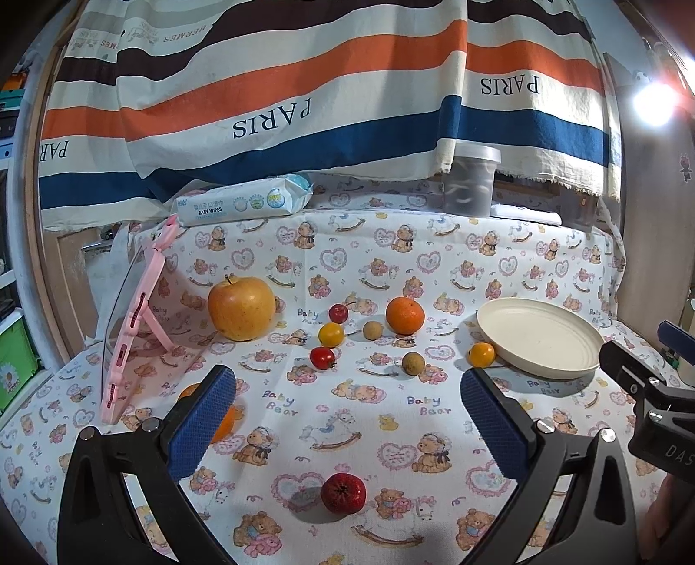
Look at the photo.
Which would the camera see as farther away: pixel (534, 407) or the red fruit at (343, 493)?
Pixel (534, 407), it's more distant.

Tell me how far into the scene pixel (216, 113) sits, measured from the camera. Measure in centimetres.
Looks like 29.1 cm.

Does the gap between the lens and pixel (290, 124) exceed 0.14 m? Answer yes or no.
Yes.

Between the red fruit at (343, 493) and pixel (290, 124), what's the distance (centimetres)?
I'd say 41.4 cm.

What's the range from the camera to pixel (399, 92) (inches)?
12.2 in or so.

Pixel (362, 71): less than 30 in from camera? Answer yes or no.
Yes.

